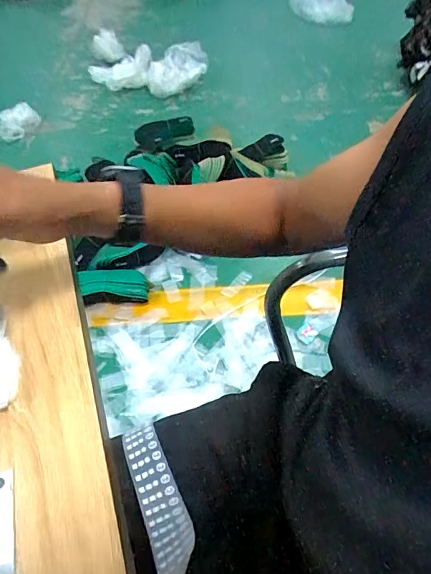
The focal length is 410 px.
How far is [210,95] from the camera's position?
1.793m

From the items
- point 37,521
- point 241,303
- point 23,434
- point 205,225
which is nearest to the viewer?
point 37,521

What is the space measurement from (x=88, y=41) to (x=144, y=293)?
130.9 centimetres

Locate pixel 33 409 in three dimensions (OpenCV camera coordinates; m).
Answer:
(-0.146, 0.098, 0.331)

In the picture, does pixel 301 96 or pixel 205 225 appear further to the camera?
pixel 301 96

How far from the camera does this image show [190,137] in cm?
159.5

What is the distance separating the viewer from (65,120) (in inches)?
65.54

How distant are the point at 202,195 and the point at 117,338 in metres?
0.888

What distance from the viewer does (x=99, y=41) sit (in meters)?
1.806

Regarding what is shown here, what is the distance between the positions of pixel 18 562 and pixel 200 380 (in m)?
0.860

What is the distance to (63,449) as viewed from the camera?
30.7 cm

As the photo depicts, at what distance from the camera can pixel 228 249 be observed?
435 millimetres

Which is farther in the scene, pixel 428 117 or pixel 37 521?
pixel 37 521

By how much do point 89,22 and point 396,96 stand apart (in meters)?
1.414

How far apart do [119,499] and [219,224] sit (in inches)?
10.00

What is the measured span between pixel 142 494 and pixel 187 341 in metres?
0.730

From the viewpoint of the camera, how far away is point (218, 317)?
1.238 metres

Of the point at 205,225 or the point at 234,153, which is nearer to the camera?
the point at 205,225

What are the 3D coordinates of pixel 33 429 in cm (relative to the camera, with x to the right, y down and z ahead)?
(-14.1, 11.0, 31.9)

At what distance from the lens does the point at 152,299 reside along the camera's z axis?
1278 mm

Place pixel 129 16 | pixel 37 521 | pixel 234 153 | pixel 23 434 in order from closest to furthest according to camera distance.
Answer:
pixel 37 521, pixel 23 434, pixel 234 153, pixel 129 16

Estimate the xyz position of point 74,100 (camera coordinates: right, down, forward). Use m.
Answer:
(-0.621, -0.824, 1.823)
